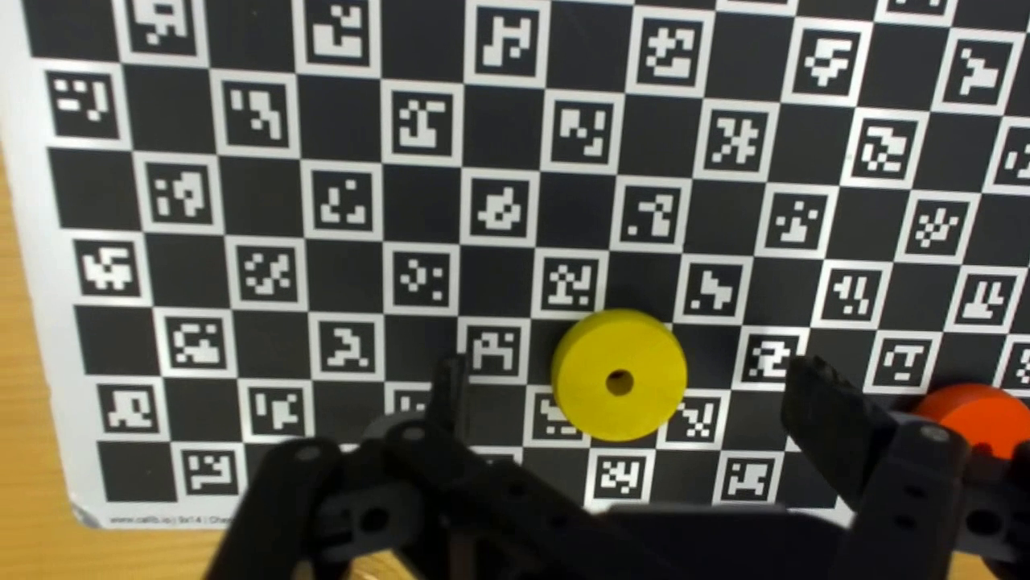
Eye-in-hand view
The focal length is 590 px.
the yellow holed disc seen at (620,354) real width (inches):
1.4
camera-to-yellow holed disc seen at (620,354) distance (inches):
6.2
